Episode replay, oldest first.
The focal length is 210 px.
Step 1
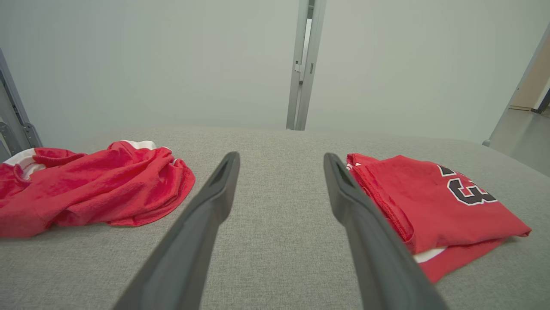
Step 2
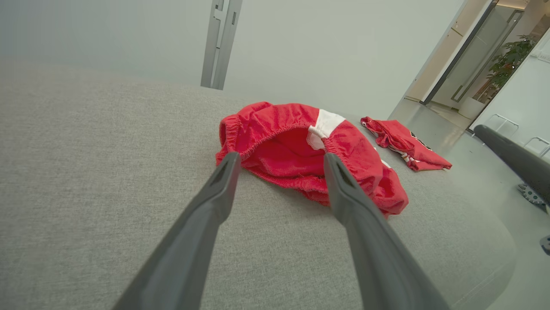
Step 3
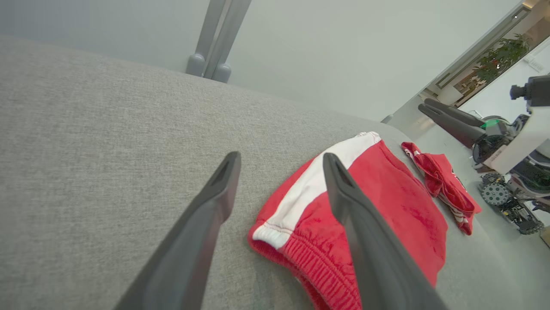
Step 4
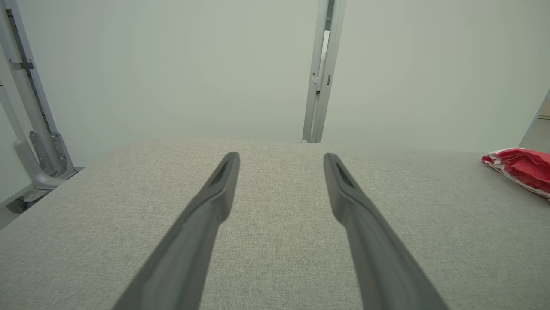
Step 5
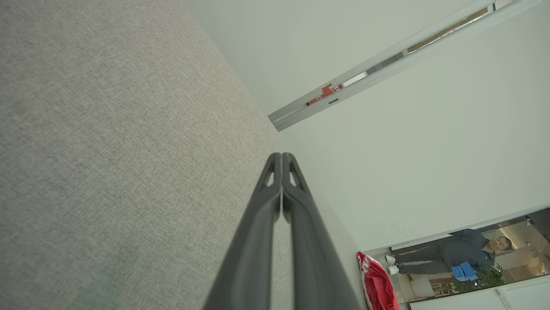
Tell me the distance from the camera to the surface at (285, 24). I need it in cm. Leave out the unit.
63.7
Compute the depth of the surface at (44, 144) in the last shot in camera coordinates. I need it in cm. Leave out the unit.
12.7
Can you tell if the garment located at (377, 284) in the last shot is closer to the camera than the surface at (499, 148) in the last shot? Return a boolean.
True
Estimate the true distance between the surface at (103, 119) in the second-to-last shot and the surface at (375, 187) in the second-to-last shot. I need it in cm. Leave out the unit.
97.9
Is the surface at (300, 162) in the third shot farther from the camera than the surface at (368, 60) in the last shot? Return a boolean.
False
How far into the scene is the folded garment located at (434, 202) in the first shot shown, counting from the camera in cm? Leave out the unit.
28.0
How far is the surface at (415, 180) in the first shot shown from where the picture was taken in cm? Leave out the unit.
30.0
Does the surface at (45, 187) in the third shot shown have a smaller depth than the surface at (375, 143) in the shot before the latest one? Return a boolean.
True
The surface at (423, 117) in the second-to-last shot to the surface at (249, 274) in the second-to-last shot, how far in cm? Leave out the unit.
90.6
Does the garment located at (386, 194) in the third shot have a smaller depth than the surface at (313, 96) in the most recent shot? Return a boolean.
True
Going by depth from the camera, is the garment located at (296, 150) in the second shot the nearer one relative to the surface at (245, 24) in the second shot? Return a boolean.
True
